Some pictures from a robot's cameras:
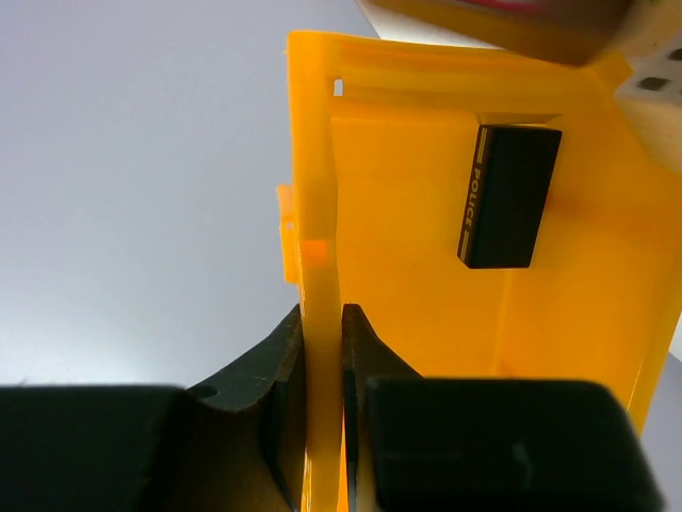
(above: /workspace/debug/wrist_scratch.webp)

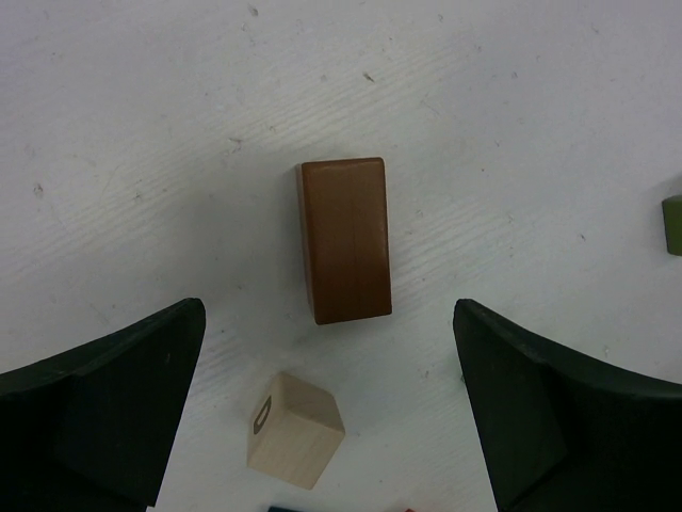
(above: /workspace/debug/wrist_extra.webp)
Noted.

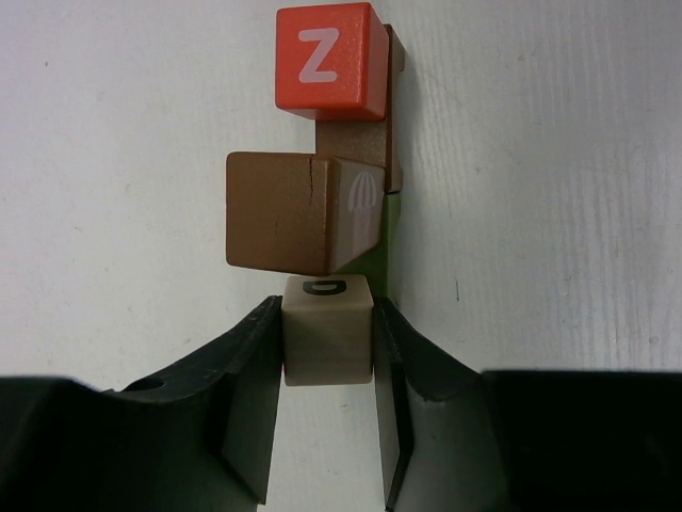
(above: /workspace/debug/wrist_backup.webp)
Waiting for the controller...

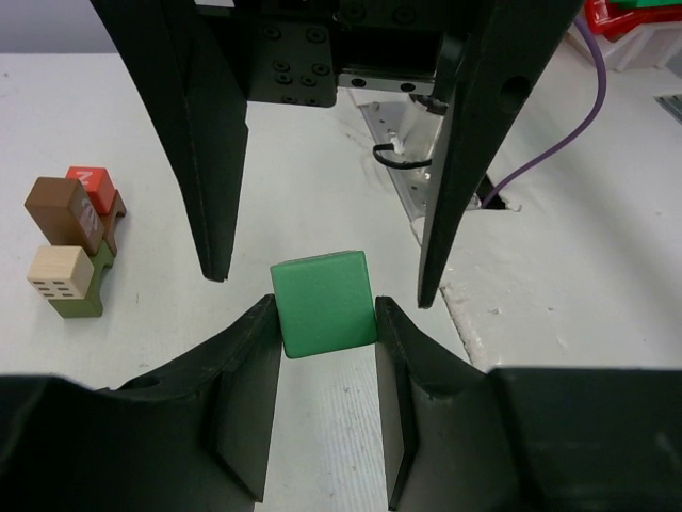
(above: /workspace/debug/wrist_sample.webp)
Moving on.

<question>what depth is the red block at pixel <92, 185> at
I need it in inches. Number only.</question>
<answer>13.7</answer>
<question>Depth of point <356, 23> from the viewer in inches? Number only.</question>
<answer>5.1</answer>
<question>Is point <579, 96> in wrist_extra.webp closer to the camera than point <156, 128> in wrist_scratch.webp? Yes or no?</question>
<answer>Yes.</answer>
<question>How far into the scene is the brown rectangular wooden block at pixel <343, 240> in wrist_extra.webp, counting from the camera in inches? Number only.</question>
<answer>6.1</answer>
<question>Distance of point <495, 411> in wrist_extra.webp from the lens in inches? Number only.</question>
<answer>4.4</answer>
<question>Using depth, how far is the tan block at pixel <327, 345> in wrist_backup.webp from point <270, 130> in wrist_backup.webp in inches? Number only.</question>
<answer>4.7</answer>
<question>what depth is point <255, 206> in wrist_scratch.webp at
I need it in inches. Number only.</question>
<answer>20.1</answer>
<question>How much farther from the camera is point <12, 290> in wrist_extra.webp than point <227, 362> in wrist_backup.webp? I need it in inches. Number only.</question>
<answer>2.9</answer>
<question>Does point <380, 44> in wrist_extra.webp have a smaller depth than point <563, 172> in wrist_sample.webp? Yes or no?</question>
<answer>Yes.</answer>
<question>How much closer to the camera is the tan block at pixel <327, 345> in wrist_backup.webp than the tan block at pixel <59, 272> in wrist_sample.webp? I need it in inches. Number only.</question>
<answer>6.5</answer>
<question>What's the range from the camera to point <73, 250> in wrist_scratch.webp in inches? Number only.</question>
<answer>18.9</answer>
